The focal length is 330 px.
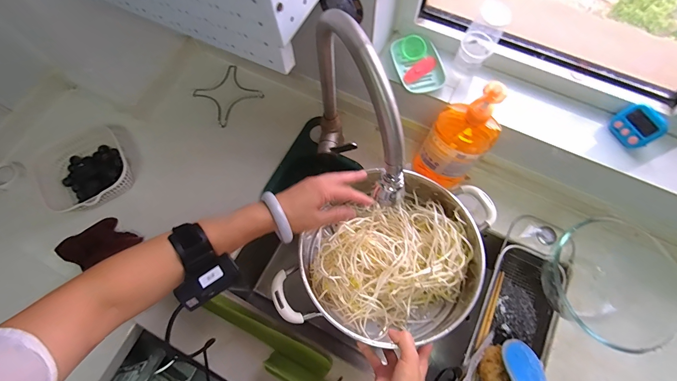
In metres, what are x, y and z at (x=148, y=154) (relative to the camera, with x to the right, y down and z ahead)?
(-0.422, -0.080, 0.732)

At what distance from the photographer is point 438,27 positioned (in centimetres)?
60.9

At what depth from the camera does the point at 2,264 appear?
65.0 centimetres

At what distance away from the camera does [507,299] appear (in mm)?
621

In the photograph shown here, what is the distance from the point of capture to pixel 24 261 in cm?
66.1

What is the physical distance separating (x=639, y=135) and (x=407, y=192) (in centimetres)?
37.3

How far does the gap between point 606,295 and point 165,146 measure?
925mm

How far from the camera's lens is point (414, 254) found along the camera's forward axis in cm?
54.1

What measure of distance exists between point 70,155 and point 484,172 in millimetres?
848

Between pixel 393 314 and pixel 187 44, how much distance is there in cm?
74.8

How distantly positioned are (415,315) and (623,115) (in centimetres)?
46.8

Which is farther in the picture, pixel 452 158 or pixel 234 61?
pixel 234 61

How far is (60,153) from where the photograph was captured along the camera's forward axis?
65.6 centimetres

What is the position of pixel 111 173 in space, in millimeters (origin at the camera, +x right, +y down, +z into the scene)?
(-458, -33, 663)

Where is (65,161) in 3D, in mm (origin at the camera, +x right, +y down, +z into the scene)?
(-556, -58, 670)

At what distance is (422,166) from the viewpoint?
0.696 metres

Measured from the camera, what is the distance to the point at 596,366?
553mm

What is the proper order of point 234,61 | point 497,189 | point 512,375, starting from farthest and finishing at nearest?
point 234,61 > point 497,189 > point 512,375

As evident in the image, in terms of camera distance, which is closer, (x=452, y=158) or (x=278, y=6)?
(x=278, y=6)

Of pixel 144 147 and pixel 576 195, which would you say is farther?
pixel 144 147

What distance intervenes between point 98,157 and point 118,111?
0.351ft

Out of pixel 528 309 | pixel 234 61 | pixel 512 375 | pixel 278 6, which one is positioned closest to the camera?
pixel 278 6

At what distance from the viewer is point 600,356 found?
552mm
